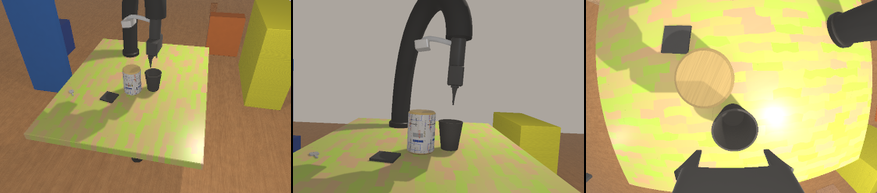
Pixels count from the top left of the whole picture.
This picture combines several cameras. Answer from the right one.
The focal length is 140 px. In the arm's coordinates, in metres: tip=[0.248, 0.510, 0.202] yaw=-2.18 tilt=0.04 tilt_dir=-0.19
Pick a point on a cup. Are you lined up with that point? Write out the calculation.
Cup: at (734, 128)
Going straight down, the gripper lands at: (730, 117)
Gap right in the image ≈ 0.008 m
Gap up in the image ≈ -0.020 m
Image right, in the arm's axes = (cos(yaw), sin(yaw)) = (cos(-2.18), sin(-2.18)) = (-0.572, -0.820)
Image up, in the arm's axes = (-sin(yaw), cos(yaw)) = (0.820, -0.572)
Move = gap right × image right + gap up × image up = 0.008 × (-0.572, -0.820) + (-0.020) × (0.820, -0.572) = (-0.021, 0.005) m
Target = tip + move = (0.248, 0.510) + (-0.021, 0.005) = (0.227, 0.515) m
Length of the move = √((-0.021)² + 0.005²) = 0.022 m
Lined up (within 0.02 m)? 0.022 ≥ 0.02, so no
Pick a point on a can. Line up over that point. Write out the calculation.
Can: at (704, 78)
Going straight down, the gripper lands at: (730, 117)
Gap right in the image ≈ -0.034 m
Gap up in the image ≈ 0.081 m
Image right, in the arm's axes = (cos(yaw), sin(yaw)) = (cos(-2.18), sin(-2.18)) = (-0.572, -0.820)
Image up, in the arm's axes = (-sin(yaw), cos(yaw)) = (0.820, -0.572)
Move = gap right × image right + gap up × image up = -0.034 × (-0.572, -0.820) + 0.081 × (0.820, -0.572) = (0.086, -0.018) m
Target = tip + move = (0.248, 0.510) + (0.086, -0.018) = (0.334, 0.492) m
Length of the move = √(0.086² + (-0.018)²) = 0.088 m
Lined up already (within 0.02 m)? 0.088 ≥ 0.02, so no
